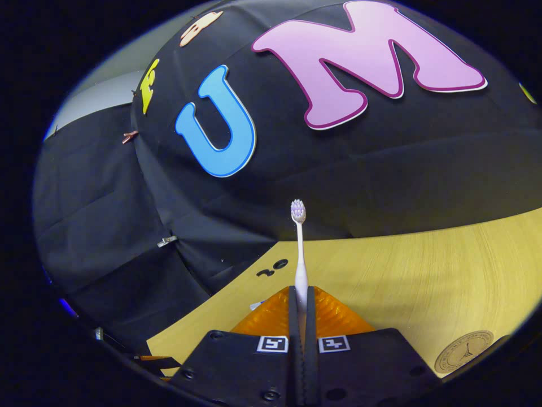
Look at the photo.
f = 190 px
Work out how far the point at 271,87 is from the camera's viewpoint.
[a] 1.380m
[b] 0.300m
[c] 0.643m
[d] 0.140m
b

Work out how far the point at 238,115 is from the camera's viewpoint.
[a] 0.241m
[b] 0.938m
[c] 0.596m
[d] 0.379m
d

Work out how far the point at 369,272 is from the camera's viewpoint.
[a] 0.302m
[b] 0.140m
a

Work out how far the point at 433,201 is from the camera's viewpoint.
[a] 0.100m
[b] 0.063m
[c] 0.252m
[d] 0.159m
c

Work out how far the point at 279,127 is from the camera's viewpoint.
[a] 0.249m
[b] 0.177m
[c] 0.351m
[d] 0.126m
c

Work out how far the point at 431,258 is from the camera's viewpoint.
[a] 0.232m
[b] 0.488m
a

